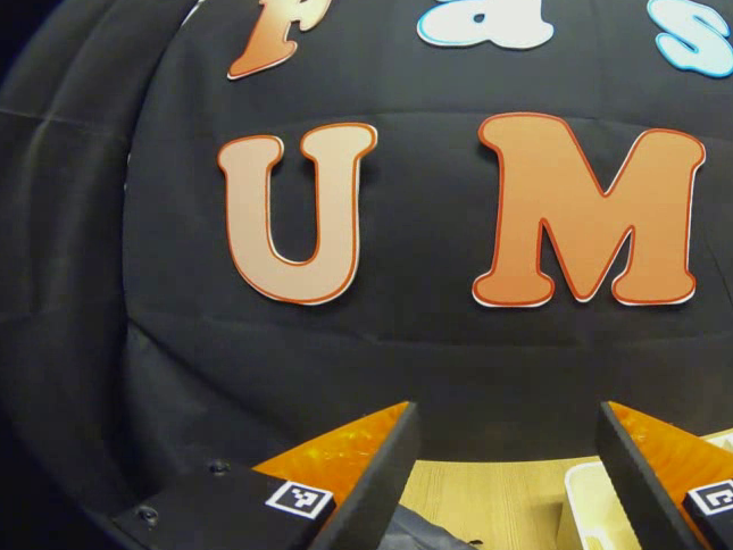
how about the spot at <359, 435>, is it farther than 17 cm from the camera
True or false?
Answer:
False
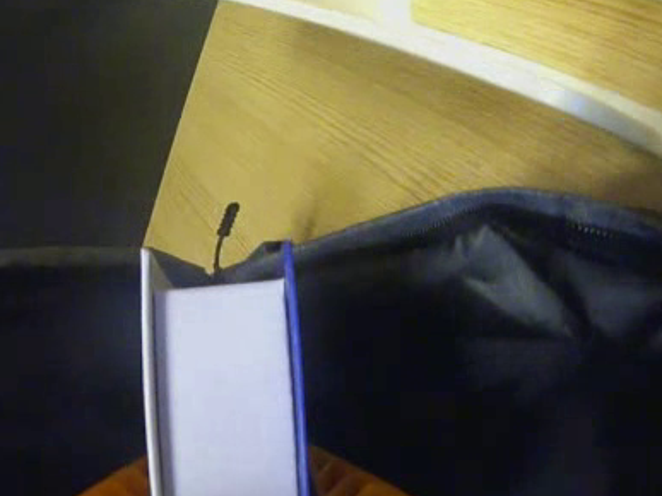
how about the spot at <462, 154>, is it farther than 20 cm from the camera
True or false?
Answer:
True
